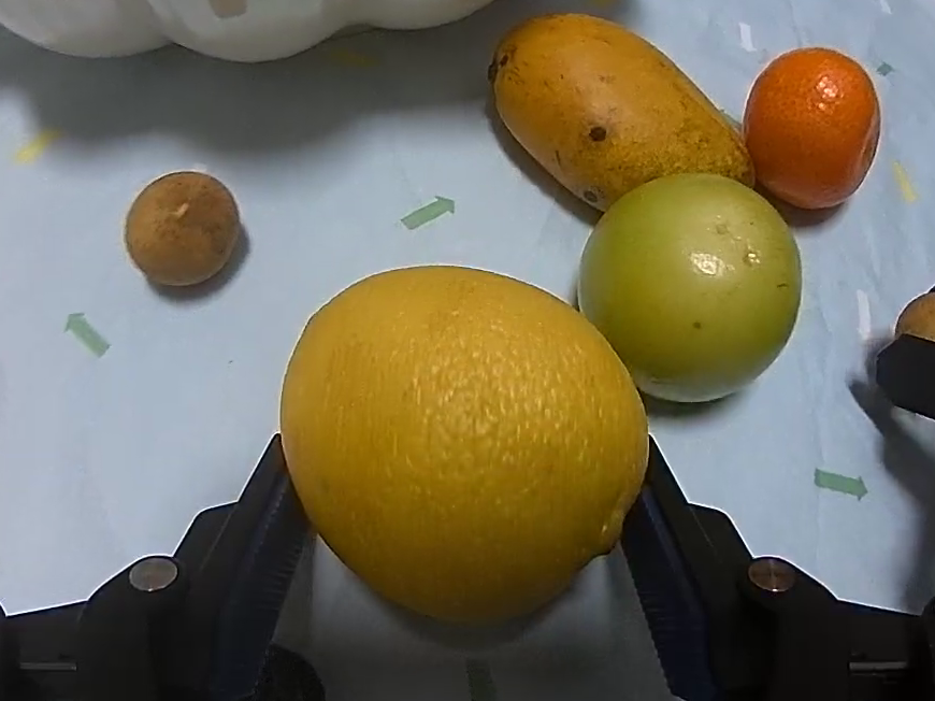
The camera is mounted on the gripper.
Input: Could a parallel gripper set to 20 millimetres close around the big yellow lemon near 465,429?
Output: no
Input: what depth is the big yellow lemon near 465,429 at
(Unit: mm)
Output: roughly 82 millimetres
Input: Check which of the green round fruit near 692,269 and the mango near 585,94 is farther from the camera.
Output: the mango
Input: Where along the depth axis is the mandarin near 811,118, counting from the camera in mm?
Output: roughly 147 millimetres
